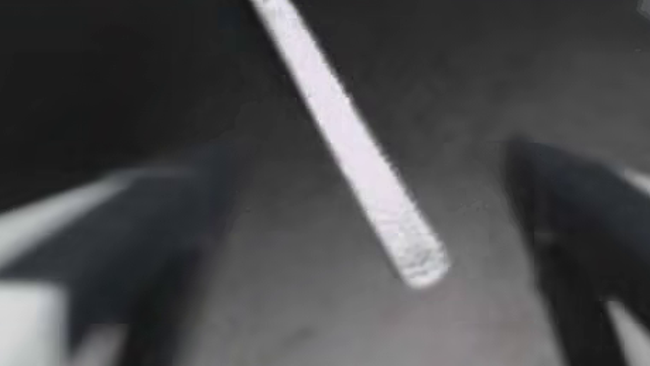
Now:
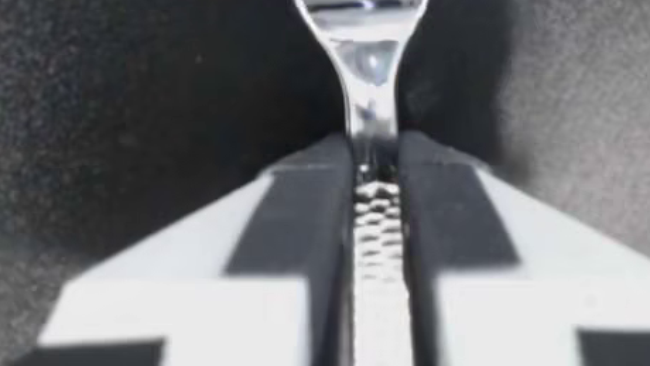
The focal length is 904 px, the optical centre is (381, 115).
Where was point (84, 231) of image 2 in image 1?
[94, 37]
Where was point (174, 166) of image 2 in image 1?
out of view
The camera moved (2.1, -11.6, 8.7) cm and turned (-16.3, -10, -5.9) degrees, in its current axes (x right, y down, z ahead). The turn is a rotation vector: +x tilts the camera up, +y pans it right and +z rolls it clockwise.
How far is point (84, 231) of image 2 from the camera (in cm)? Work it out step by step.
Match in image 1: (94, 37)
Lens distortion: small
Corrected for the turn = (94, 37) rotated by (16.3, 10, 5.9) degrees = (270, -250)
Disparity in y = -250 - 231 = -481 px
Pixels from centre = -250 - 115 = -365 px
Depth = (focal length * move down - pixels from centre * move ahead) / disparity = (904 * (-11.6) - (-365) * 8.7) / (-481) = (-10486.4 - (-3175.5)) / (-481) = -7310.9 / (-481) = 15.2 cm
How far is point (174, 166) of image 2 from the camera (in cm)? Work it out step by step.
Match in image 1: out of view, so can't triangulate
Estimated depth ~ 15.0 cm
